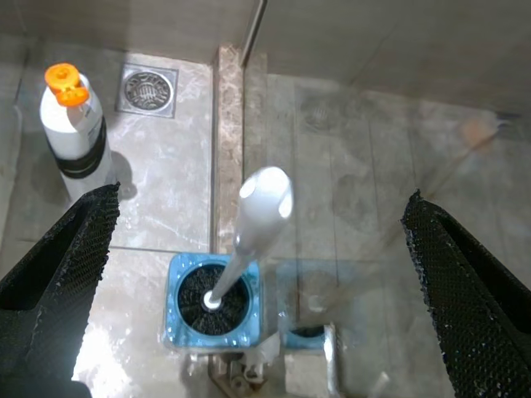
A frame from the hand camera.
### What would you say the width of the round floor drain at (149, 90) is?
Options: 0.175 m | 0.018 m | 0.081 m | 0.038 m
0.081 m

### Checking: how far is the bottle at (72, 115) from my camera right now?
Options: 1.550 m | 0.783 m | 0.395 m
0.395 m

